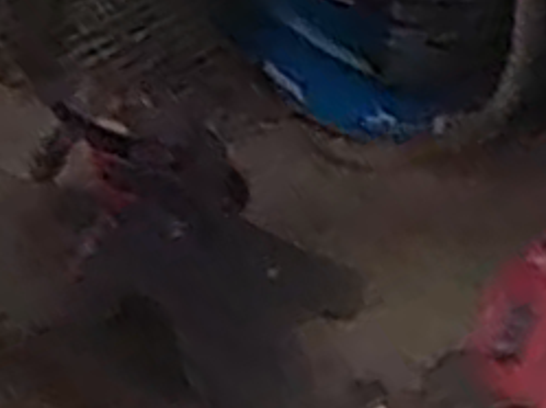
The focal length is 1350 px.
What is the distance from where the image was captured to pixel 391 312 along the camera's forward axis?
0.903 metres

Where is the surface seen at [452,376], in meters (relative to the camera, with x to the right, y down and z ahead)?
(0.118, 0.113, 0.900)

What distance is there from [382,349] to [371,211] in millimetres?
93

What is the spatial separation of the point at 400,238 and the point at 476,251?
0.056 meters

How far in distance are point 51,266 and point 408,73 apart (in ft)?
0.939

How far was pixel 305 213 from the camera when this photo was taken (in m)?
1.013

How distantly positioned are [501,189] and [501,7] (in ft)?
0.571

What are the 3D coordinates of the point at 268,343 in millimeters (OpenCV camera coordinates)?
(-3, 89, 877)

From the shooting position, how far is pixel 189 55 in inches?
39.04

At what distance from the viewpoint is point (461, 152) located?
3.055 ft

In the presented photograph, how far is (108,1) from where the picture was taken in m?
1.017

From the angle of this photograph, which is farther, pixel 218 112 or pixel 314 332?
pixel 218 112

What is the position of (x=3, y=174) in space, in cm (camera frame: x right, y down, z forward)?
(-19.4, -2.1, 97.0)

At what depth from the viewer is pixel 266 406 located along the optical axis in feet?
2.855

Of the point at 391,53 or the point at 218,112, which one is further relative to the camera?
the point at 218,112

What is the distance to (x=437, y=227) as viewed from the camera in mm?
922

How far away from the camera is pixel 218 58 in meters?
0.987

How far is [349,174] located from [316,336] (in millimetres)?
152

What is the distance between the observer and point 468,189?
932mm

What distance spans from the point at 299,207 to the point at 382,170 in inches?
2.92
